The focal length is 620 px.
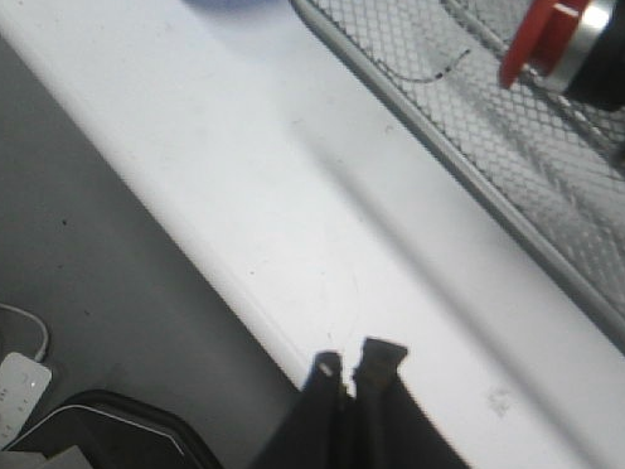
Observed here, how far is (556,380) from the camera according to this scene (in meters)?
0.23

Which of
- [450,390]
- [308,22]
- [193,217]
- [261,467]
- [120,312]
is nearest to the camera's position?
[261,467]

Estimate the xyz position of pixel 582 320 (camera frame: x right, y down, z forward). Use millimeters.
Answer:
(102, 33, 232)

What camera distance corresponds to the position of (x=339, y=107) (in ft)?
0.86

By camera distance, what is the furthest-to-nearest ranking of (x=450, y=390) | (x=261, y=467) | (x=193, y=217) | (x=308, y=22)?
(x=193, y=217) > (x=450, y=390) > (x=308, y=22) > (x=261, y=467)

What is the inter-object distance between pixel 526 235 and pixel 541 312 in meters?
0.09

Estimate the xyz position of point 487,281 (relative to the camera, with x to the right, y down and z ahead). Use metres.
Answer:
(0.068, 0.018, 0.238)

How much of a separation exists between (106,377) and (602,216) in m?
0.86

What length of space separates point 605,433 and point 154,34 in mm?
241

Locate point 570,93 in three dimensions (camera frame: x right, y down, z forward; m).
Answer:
(0.064, -0.035, 0.151)

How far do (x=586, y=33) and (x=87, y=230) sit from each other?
97.3 centimetres

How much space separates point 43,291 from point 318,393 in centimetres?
99.9

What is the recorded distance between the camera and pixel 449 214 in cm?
24.5

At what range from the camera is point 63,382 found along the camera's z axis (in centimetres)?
96.0

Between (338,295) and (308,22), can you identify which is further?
(338,295)

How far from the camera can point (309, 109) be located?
262 millimetres

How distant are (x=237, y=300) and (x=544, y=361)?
0.387 ft

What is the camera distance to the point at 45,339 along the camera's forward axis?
97.1cm

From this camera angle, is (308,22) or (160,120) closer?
(308,22)

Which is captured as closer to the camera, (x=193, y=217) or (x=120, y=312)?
(x=193, y=217)

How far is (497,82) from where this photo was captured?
260 millimetres

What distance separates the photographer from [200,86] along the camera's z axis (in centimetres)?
26.7

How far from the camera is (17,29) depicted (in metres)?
0.28
